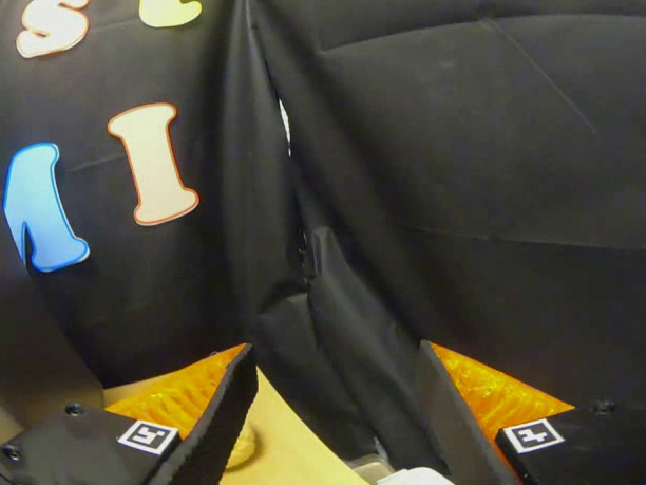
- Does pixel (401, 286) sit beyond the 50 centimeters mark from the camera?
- yep
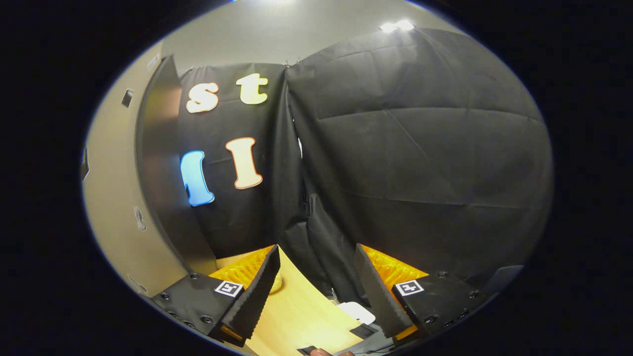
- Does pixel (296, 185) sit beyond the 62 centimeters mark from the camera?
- yep
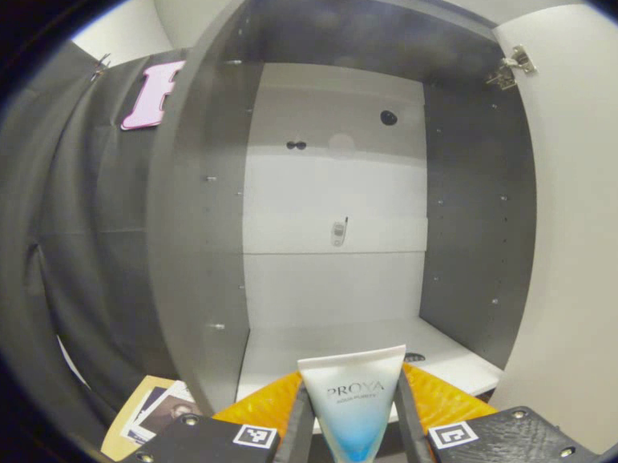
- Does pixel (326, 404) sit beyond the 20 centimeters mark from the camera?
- nope
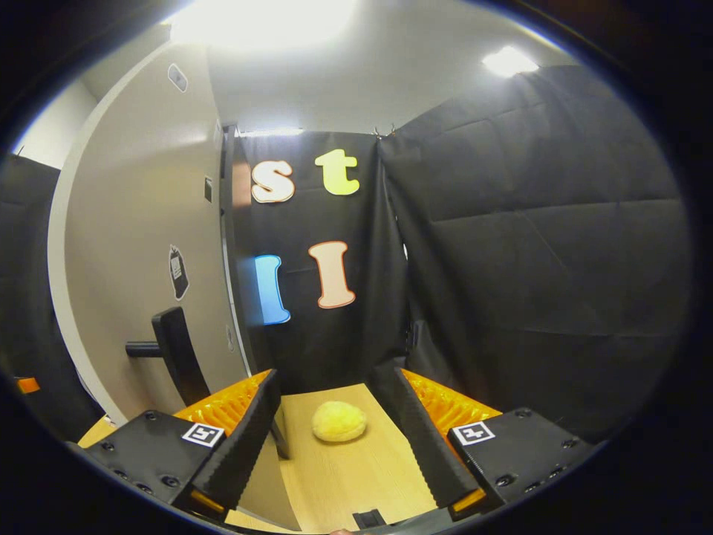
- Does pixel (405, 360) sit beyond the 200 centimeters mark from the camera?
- nope
